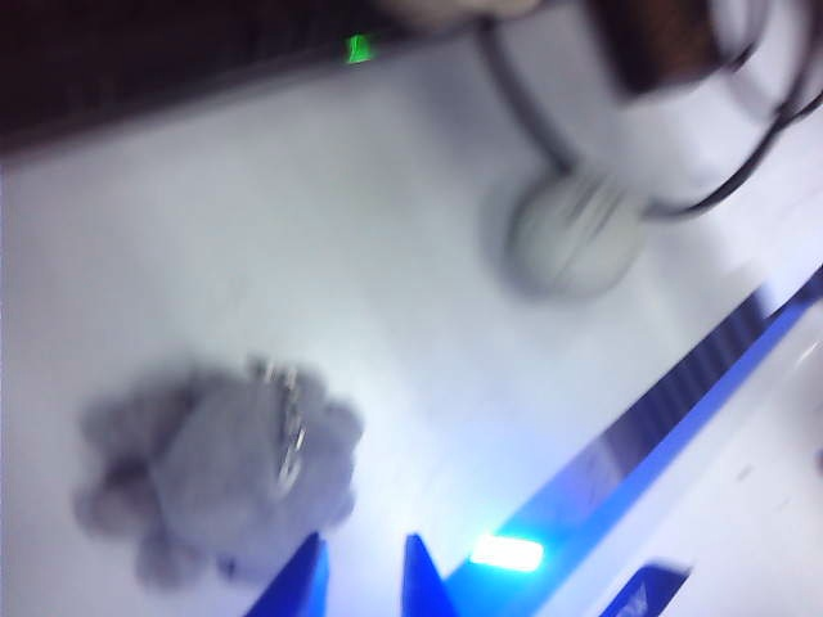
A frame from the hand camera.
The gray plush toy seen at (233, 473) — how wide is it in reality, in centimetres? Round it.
Approximately 9 cm.

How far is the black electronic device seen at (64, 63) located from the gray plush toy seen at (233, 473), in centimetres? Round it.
Approximately 14 cm.

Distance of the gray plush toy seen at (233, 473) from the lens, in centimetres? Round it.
Approximately 17 cm.

